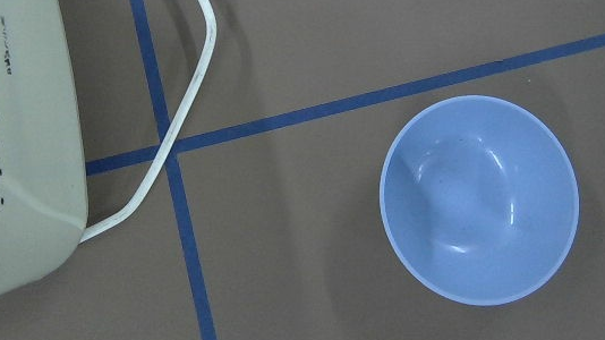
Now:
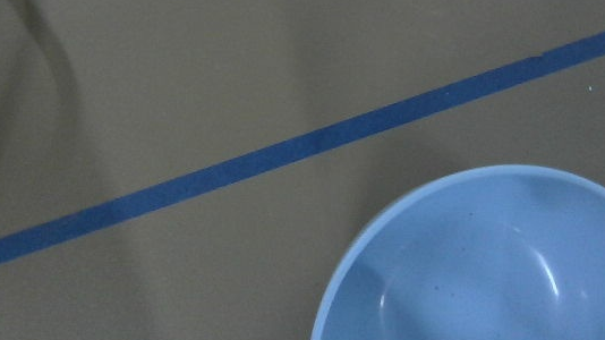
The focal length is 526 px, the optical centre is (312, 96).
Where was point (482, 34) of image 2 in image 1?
[469, 47]
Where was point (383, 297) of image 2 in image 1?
[411, 181]
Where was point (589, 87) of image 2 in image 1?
[529, 80]
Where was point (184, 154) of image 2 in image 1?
[306, 97]
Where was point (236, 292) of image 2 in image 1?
[329, 175]
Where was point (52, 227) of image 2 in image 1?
[233, 129]
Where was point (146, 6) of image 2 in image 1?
[292, 18]
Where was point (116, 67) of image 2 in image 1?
[273, 48]
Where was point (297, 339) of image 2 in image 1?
[361, 204]
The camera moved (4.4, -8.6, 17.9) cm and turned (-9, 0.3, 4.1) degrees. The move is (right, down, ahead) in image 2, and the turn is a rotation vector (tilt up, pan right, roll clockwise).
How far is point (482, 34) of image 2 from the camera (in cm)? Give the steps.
Same point in image 1: (469, 47)
Lens distortion: small
Without the rotation = (469, 47) rotated by (9, -0.3, -4.1) degrees = (464, -50)
Shift in y = -50 - 34 = -84 px
Pixels from centre = -50 - 96 = -146 px
Depth = (focal length · move down - pixels from centre · move ahead) / shift = (526 · (-8.6) - (-146) · 17.9) / (-84) = (-4523.6 - (-2613.4)) / (-84) = -1910.2 / (-84) = 22.7 cm
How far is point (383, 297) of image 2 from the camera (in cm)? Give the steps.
Same point in image 1: (411, 181)
Lens distortion: small
Without the rotation = (411, 181) rotated by (9, -0.3, -4.1) degrees = (410, 91)
Shift in y = 91 - 297 = -206 px
Pixels from centre = 91 - 96 = -5 px
Depth = (focal length · move down - pixels from centre · move ahead) / shift = (526 · (-8.6) - (-5) · 17.9) / (-206) = (-4523.6 - (-89.5)) / (-206) = -4434.1 / (-206) = 21.5 cm
